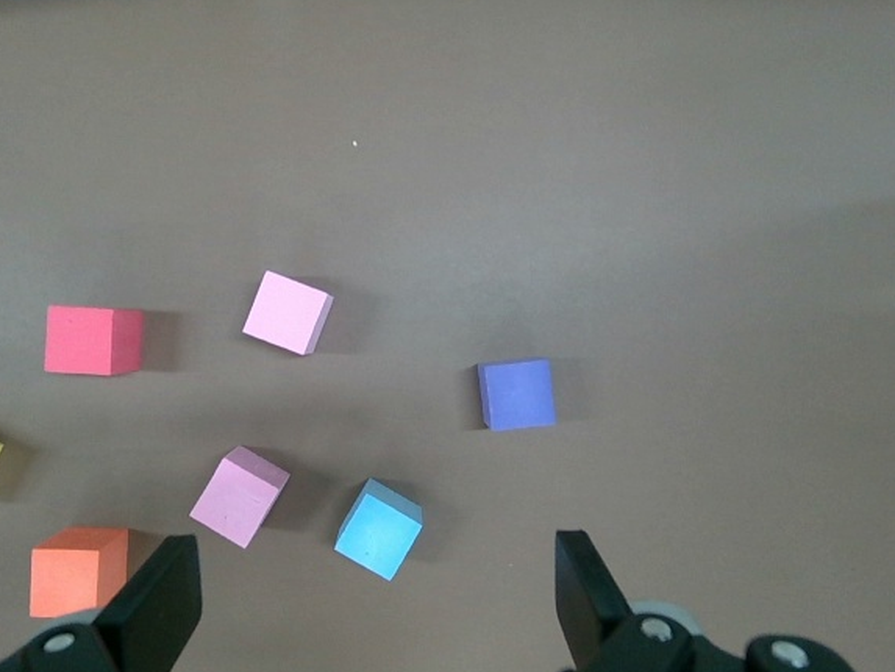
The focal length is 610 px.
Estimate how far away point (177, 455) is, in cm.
60.4
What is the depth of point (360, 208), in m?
0.61
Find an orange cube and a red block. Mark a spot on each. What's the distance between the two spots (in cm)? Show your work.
Orange cube: at (82, 563), depth ~ 54.1 cm
Red block: at (89, 339), depth ~ 54.0 cm
Difference in the image plane ~ 20.2 cm
Depth difference = 54.1 - 54.0 = 0.1 cm
Distance = sqrt(difference in the image plane**2 + depth difference**2) = sqrt(20.2**2 + 0.1**2) = 20.2 cm
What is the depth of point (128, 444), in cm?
60.3
